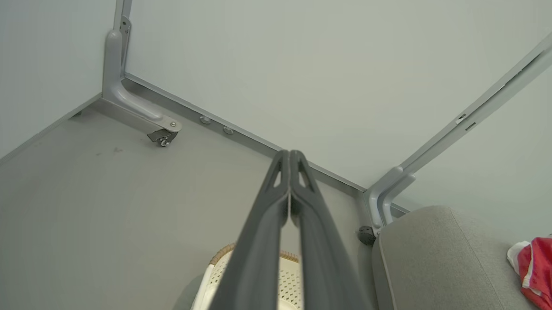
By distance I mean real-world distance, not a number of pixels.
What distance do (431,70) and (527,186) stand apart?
0.684 metres

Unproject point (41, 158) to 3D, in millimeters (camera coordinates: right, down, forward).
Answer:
(-518, 9, 504)

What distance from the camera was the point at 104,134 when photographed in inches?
24.26

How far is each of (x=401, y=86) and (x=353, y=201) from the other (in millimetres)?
491

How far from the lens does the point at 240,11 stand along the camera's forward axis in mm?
556

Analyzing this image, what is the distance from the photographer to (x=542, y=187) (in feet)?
2.695

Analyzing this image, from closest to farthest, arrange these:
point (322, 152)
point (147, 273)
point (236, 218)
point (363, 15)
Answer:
point (147, 273)
point (363, 15)
point (236, 218)
point (322, 152)

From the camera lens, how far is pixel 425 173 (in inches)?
32.92

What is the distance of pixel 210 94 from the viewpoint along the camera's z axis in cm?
70.9

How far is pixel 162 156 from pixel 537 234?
5.319 ft

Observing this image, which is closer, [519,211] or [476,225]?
[476,225]

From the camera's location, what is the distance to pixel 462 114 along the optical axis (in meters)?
0.676

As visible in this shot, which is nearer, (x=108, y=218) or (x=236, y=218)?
(x=108, y=218)

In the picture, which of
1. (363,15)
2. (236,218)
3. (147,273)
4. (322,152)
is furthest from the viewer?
(322,152)

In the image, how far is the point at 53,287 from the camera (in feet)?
1.267

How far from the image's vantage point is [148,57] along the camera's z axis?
0.652 metres

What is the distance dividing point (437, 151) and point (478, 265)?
0.416 metres

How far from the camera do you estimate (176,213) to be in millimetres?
571

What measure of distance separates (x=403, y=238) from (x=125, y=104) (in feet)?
2.664

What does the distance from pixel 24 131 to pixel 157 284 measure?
37.5 cm

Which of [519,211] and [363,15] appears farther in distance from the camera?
[519,211]

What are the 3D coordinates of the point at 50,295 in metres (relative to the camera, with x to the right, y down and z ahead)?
(-0.375, 0.234, 0.378)

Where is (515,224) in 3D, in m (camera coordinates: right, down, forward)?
(1.064, 0.311, 0.970)
